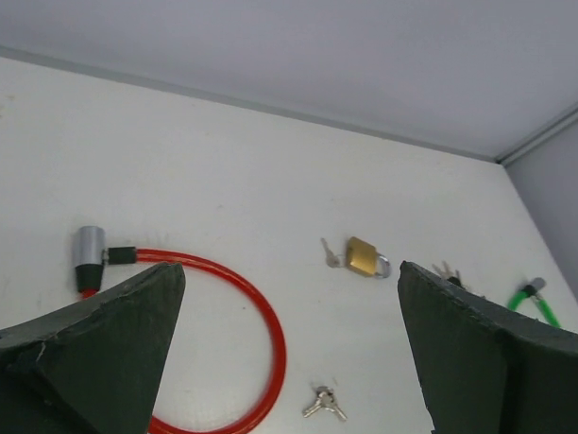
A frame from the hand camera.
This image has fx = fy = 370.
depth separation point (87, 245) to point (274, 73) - 209 millimetres
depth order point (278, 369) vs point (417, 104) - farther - point (417, 104)
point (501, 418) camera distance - 74 millimetres
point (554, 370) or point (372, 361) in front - point (554, 370)
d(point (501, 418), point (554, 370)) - 22 millimetres
